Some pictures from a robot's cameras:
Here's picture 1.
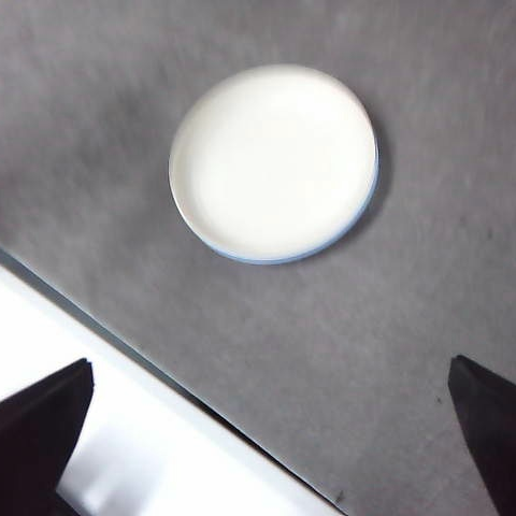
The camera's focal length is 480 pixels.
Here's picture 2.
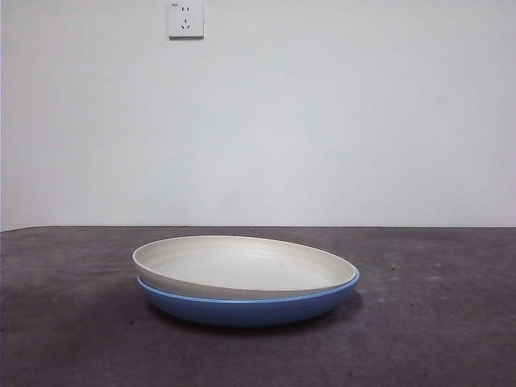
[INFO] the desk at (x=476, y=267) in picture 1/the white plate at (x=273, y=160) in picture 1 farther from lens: white plate
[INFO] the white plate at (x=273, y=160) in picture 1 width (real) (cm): 21.2
